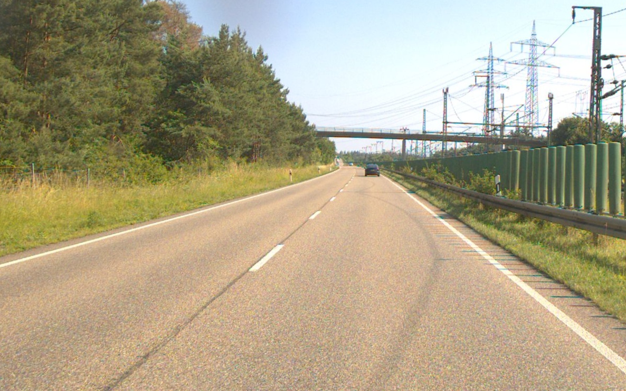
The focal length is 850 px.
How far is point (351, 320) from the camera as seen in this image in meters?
8.42

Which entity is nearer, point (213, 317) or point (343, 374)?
point (343, 374)

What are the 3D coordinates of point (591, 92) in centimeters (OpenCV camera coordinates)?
(1586, -561, 4728)

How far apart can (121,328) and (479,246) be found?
369 inches

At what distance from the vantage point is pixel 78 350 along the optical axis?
731cm

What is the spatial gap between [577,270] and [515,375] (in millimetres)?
5602

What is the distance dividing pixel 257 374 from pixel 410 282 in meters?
5.02

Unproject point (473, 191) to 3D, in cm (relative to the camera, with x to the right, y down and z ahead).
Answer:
(540, -13, 2839)

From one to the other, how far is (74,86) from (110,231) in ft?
42.7

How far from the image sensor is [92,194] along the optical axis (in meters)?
26.5

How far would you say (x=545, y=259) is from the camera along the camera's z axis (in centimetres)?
1280

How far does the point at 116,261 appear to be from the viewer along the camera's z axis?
1375cm

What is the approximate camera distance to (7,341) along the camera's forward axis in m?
7.68

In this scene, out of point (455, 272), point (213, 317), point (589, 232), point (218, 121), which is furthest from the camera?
point (218, 121)

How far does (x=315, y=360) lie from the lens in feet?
22.2

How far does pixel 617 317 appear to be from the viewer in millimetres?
8474

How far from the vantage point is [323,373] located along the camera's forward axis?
6.48 metres

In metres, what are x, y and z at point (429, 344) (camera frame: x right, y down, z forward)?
(1.00, 1.22, 7.31)

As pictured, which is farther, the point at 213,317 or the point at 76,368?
the point at 213,317

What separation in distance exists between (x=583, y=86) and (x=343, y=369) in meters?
44.2

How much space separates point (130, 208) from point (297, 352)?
2211 cm

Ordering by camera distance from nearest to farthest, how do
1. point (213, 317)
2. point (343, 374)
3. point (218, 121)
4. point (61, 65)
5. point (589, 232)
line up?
point (343, 374) < point (213, 317) < point (589, 232) < point (61, 65) < point (218, 121)

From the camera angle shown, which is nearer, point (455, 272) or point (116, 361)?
point (116, 361)
